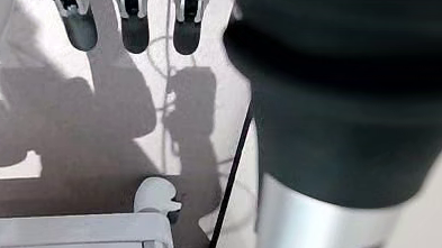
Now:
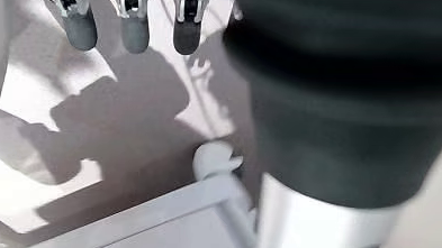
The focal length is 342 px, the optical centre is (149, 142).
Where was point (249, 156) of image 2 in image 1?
[188, 202]
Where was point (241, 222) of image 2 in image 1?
out of view
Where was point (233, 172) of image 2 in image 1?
[168, 214]
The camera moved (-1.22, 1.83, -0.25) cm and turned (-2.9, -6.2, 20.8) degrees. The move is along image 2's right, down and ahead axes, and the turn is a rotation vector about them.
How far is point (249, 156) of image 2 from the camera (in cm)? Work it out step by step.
Match in image 1: (188, 202)
Lens distortion: small
Corrected for the turn = (188, 202) rotated by (2.9, 6.2, -20.8) degrees = (241, 161)
Shift in x = 241 - 249 = -8 px, too small to triangulate
Estimated depth ≈ 80.5 cm
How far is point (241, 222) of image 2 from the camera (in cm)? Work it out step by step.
Match in image 1: out of view, so can't triangulate
Estimated depth ≈ 59.4 cm
